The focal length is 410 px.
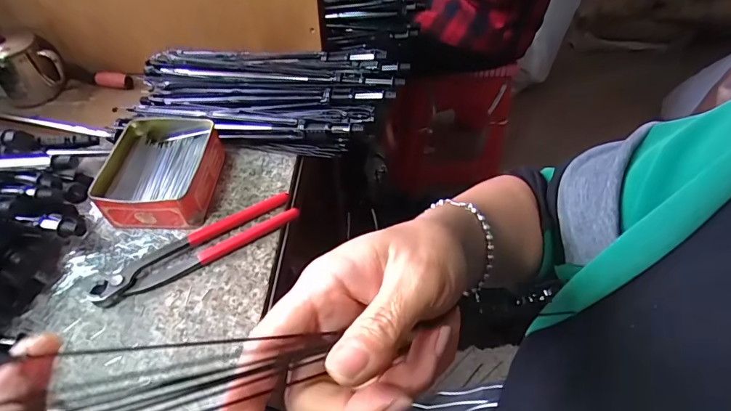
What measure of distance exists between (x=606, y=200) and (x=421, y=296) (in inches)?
7.33

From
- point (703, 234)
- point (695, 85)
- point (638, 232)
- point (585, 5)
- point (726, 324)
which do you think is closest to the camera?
point (726, 324)

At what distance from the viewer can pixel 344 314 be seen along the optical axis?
0.174 meters

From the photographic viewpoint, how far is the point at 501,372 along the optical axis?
1.094 metres

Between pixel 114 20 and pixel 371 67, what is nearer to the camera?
pixel 371 67

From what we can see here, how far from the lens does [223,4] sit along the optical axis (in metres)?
0.575

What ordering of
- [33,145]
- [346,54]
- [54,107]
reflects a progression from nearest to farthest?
[33,145]
[346,54]
[54,107]

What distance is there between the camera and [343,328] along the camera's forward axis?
0.571 ft

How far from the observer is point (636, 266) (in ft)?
0.823

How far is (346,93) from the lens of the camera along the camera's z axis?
1.596 ft

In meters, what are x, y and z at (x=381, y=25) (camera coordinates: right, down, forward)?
(0.023, -0.262, 0.599)

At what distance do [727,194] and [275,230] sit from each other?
0.349 metres

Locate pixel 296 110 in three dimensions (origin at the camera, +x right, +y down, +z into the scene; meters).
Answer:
(-0.082, -0.114, 0.489)

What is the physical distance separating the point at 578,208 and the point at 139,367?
367mm

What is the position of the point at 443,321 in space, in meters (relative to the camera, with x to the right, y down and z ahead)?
(0.036, 0.053, 0.188)

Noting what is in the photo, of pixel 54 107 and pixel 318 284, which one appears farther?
pixel 54 107

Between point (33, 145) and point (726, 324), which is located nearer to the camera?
point (726, 324)

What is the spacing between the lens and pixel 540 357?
1.034ft

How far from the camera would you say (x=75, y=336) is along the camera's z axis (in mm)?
354

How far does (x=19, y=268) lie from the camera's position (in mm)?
349

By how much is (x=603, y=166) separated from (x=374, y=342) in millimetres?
241

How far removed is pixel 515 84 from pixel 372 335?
1.862 m
